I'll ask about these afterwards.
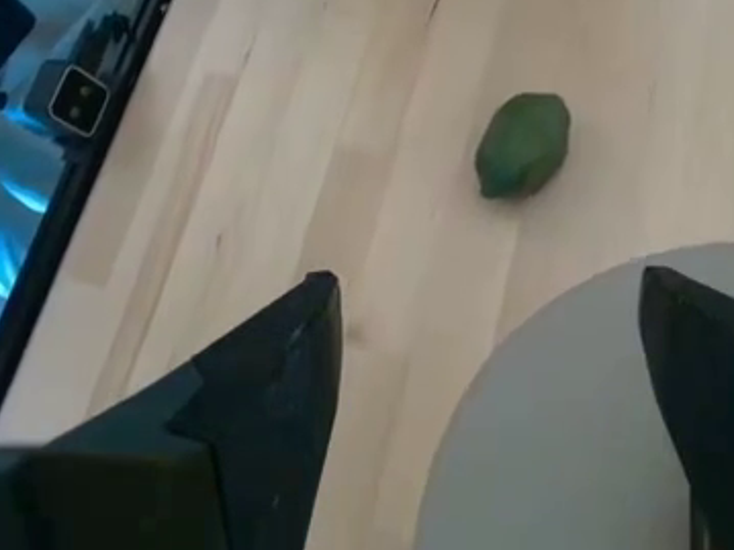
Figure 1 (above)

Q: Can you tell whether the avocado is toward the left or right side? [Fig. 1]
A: right
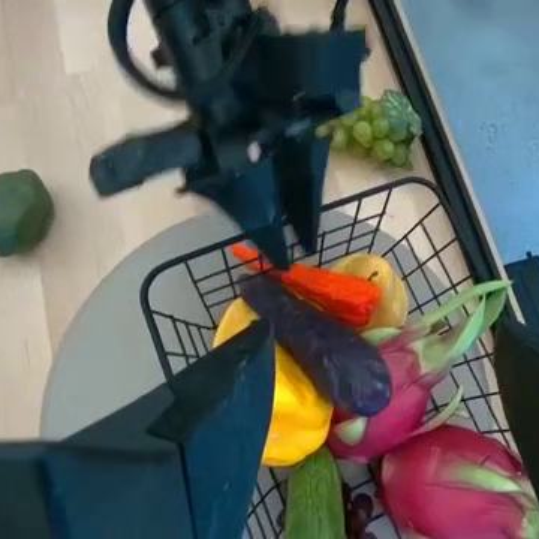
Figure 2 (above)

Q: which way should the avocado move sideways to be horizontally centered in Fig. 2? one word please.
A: right
